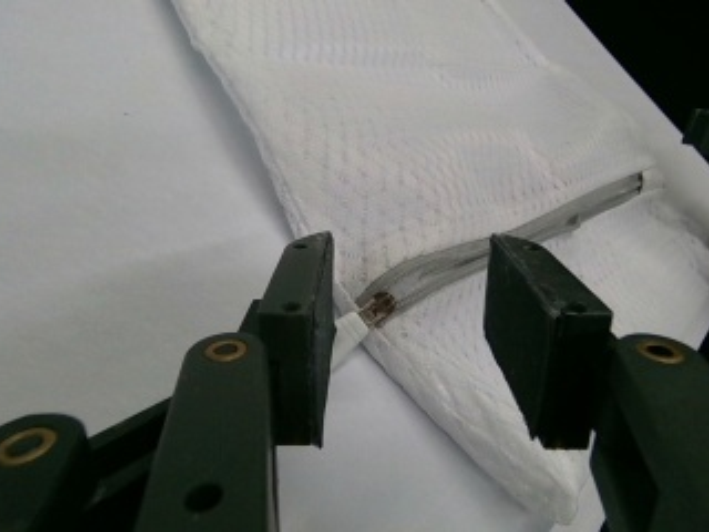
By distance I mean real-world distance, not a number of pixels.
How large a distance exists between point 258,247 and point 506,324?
85mm

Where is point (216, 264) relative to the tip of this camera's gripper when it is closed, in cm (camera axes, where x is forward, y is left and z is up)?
(2.8, 5.2, 0.8)

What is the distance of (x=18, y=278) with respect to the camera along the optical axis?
114mm

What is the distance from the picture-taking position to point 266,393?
0.209 ft

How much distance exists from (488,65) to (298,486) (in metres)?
0.281

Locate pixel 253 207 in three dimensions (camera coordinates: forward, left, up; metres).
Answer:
(0.158, 0.033, 0.019)

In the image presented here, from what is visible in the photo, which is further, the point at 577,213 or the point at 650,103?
the point at 650,103

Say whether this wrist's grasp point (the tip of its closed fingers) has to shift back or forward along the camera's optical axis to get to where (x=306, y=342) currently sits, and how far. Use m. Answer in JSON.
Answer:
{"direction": "back", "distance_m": 0.036}

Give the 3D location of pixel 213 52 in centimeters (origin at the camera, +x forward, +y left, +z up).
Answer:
(18.3, 5.3, 8.1)

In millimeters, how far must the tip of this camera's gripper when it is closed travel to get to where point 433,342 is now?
64

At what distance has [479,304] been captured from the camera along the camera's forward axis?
0.194 meters

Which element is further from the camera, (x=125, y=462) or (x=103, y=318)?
(x=103, y=318)

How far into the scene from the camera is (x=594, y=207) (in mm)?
295

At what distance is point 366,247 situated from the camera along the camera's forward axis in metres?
0.175

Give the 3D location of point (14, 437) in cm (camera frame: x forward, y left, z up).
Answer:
(5.7, 4.0, -2.0)

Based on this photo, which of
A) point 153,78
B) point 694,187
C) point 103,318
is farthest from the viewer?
point 694,187

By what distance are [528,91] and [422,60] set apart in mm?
96

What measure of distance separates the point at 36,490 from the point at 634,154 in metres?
0.408

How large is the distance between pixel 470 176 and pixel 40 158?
17.3 cm

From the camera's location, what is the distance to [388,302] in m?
0.170

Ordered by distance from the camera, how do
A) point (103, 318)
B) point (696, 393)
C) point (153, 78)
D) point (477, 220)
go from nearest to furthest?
point (696, 393) → point (103, 318) → point (153, 78) → point (477, 220)

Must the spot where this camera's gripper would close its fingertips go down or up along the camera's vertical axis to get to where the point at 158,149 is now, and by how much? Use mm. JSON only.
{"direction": "up", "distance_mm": 44}

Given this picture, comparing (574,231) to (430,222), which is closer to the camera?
(430,222)

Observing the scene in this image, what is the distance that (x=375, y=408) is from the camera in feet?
0.491

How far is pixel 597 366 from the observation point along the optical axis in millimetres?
76

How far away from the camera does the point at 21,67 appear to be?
141 mm

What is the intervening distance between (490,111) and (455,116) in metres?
0.037
